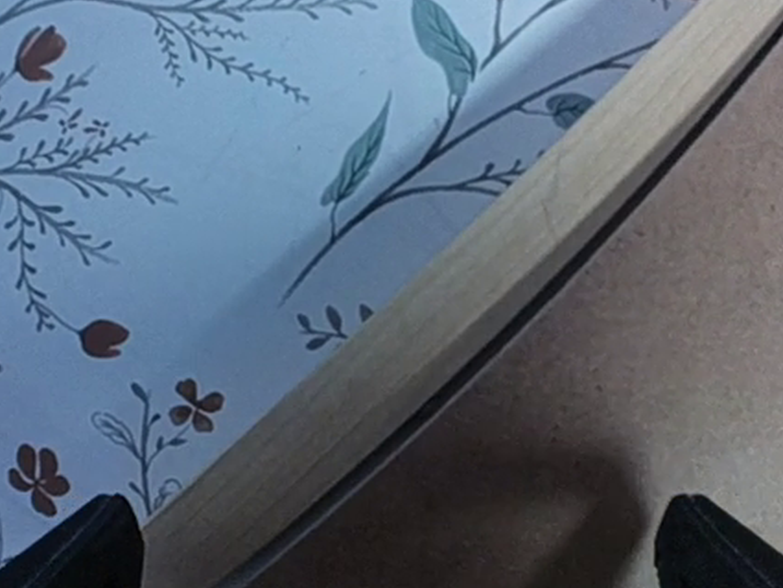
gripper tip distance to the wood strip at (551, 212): 6 cm
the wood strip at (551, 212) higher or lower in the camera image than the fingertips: higher
